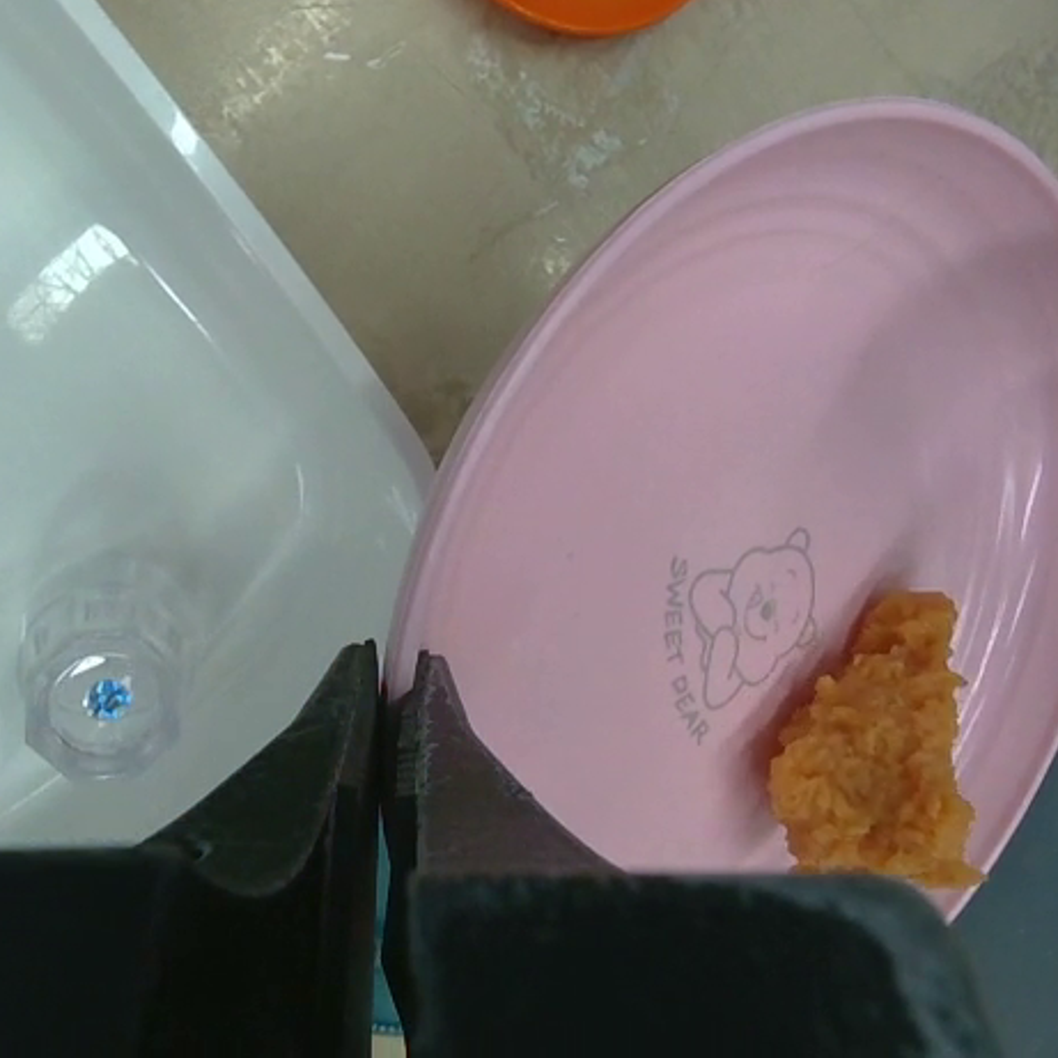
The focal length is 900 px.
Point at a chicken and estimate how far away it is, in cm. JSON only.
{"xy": [877, 749], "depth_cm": 18.6}
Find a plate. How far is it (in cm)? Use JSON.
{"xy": [797, 483], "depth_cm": 18.9}
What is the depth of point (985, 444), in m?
0.209
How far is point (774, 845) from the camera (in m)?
0.213
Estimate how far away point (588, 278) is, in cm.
12.4
